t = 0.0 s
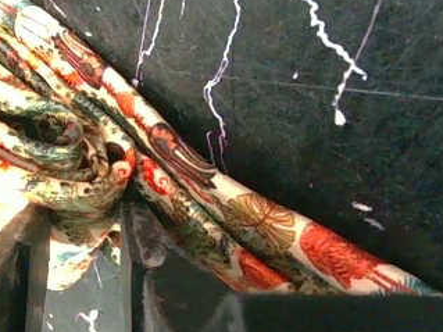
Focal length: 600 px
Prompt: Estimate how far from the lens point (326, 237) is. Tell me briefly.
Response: About 0.115 metres.

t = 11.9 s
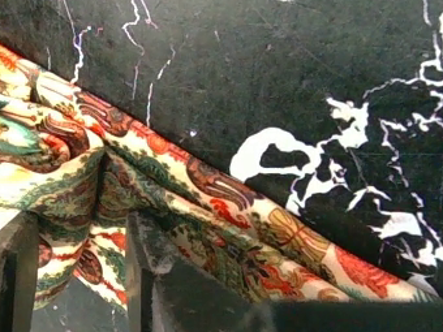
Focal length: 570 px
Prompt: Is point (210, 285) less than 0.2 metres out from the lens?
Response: Yes

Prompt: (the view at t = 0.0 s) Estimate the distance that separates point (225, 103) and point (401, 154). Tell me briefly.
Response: Estimated: 0.034 metres.

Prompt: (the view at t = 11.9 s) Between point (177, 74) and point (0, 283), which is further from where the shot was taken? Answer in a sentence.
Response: The farther one is point (177, 74).

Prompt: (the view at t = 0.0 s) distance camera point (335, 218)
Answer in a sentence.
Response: The depth is 0.120 metres.

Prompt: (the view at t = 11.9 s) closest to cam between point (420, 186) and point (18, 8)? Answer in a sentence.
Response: Point (420, 186) is closer.

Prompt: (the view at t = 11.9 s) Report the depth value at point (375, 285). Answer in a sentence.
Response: The camera is 0.114 metres from point (375, 285).

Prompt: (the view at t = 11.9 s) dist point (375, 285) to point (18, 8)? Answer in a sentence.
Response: The distance is about 0.108 metres.

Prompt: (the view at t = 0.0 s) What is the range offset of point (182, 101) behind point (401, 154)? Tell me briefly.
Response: 0.023 metres.

